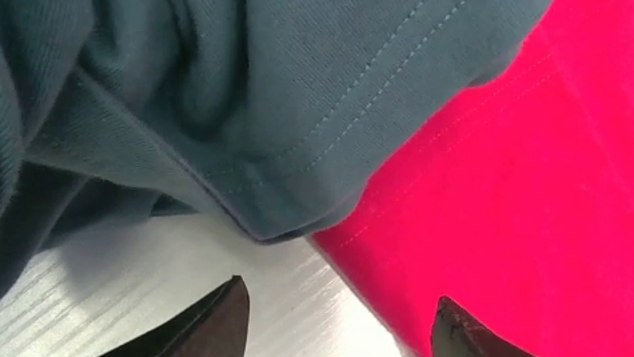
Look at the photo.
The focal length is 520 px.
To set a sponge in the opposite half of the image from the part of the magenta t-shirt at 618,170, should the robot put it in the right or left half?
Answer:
left
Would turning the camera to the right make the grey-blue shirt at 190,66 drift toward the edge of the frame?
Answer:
yes
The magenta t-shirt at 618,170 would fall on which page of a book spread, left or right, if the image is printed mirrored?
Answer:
left
